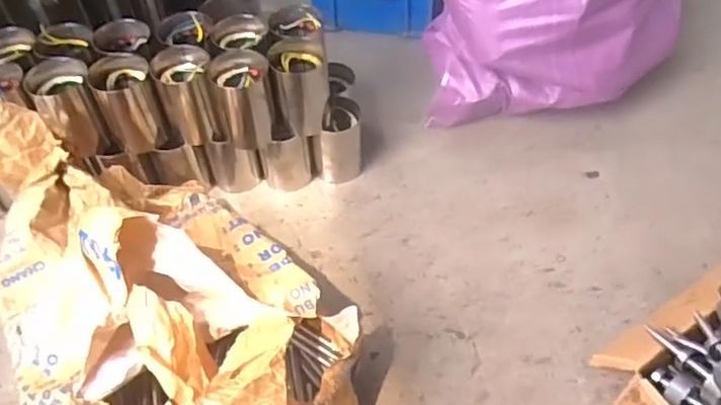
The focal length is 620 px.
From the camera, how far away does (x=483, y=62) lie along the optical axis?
1.100 m

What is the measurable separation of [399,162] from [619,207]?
0.394 m

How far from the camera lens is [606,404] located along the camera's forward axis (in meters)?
0.863

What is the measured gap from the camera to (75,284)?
781 millimetres

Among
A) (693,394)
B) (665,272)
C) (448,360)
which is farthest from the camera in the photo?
(665,272)

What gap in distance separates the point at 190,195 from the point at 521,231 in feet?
1.794

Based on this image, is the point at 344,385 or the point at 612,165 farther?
the point at 612,165

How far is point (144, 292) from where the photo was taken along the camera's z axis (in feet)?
2.416

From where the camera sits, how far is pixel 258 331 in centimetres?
75.9

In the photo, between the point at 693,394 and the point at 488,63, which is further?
the point at 488,63

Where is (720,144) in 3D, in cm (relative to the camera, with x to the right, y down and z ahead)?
(69.8, -11.3, 120.8)

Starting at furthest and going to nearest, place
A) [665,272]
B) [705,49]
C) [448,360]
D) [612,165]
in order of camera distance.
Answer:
[705,49] > [612,165] > [665,272] > [448,360]

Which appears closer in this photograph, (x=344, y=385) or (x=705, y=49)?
(x=344, y=385)

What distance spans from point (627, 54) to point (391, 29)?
1.652 ft

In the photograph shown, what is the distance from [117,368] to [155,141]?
40.9 centimetres

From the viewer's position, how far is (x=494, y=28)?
41.27 inches

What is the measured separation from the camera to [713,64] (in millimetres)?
1369

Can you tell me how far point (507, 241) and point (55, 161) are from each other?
714 millimetres

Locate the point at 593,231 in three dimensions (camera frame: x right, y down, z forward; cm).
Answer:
(39.4, 4.9, 105.2)

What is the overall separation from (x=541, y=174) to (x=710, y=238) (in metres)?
0.298

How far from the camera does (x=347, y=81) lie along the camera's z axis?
1.115 metres

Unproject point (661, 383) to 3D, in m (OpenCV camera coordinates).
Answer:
(0.371, 0.223, 0.767)

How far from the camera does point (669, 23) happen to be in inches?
45.67
